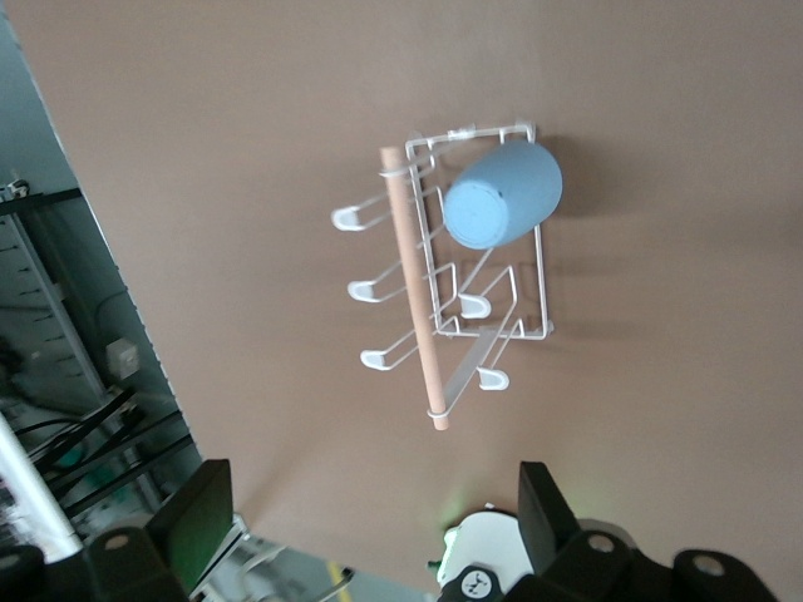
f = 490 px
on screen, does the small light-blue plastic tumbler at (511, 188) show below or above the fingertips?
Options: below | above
above
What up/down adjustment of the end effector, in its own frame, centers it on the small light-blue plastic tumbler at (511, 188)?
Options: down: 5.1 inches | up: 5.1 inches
up: 5.1 inches
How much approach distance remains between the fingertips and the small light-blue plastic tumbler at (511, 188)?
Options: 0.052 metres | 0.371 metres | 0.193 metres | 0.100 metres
0.193 metres
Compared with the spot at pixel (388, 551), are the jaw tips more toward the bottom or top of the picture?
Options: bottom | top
top
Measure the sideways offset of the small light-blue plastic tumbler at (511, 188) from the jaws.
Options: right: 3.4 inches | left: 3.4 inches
right: 3.4 inches
